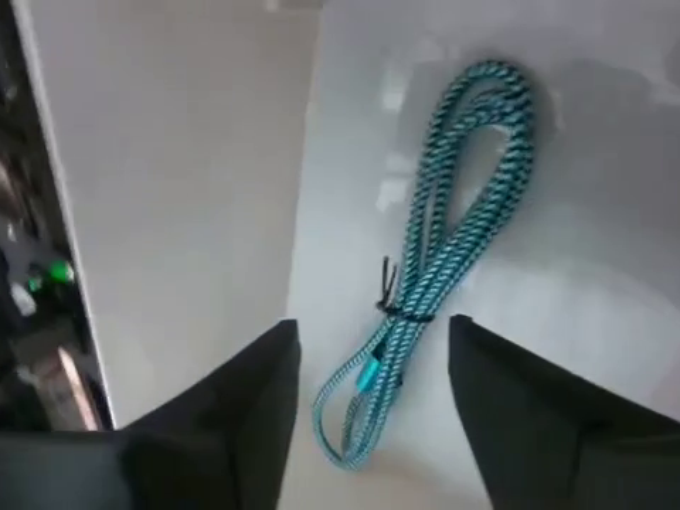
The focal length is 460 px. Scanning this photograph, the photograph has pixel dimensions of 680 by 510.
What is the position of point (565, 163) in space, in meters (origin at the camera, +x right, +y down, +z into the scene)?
(0.055, -0.022, 0.113)

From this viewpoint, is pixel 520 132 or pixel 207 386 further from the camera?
pixel 520 132

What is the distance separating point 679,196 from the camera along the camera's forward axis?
0.101m

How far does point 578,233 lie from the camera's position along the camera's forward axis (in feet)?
0.383

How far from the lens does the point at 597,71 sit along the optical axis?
0.334ft

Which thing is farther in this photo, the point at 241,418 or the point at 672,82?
the point at 672,82

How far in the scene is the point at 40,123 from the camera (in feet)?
0.916

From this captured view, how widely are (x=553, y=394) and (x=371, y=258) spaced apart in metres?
0.100

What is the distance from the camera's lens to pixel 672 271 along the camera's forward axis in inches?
4.23

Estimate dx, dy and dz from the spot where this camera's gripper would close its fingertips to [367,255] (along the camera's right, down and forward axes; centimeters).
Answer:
(0.3, -2.0, 5.5)

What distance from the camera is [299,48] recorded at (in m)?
0.144

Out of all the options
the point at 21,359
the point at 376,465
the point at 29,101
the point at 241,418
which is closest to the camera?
the point at 241,418

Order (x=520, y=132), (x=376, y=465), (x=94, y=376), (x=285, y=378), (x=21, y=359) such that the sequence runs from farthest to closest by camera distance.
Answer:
1. (x=94, y=376)
2. (x=21, y=359)
3. (x=376, y=465)
4. (x=520, y=132)
5. (x=285, y=378)

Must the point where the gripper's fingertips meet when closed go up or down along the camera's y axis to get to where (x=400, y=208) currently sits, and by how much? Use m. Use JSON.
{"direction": "up", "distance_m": 0.035}

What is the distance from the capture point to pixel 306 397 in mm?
223

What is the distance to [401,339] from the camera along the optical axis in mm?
154

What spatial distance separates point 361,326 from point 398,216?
52mm

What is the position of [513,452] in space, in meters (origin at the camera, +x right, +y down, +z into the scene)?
(0.028, 0.032, 0.074)

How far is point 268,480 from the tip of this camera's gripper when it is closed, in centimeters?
4.3

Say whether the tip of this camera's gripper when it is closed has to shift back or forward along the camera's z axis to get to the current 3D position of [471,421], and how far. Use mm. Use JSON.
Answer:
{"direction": "back", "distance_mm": 19}

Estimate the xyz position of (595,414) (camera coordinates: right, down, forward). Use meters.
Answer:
(0.034, 0.022, 0.062)

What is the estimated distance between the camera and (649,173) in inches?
4.06

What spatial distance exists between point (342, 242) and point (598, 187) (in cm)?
8.6

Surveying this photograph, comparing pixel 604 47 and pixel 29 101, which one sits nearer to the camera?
pixel 604 47

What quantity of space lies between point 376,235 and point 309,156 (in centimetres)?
3.7

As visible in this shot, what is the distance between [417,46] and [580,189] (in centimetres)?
5.7

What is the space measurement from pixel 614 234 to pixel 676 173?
0.018 meters
